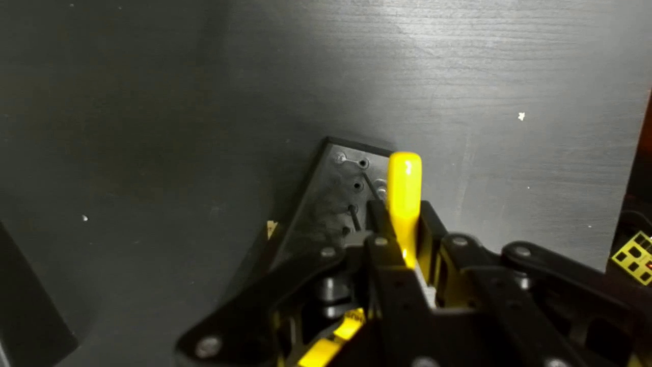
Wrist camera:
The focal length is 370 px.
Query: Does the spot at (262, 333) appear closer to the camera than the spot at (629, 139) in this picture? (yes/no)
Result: Yes.
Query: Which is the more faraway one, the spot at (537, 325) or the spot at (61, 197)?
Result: I'd go with the spot at (61, 197).
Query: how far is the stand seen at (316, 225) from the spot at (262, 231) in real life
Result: Approximately 50mm.
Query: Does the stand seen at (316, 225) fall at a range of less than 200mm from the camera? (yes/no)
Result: No.
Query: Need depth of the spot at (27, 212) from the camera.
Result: Approximately 273mm.
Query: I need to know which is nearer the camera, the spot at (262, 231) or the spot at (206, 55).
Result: The spot at (206, 55).
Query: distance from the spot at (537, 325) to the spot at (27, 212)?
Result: Roughly 328mm.
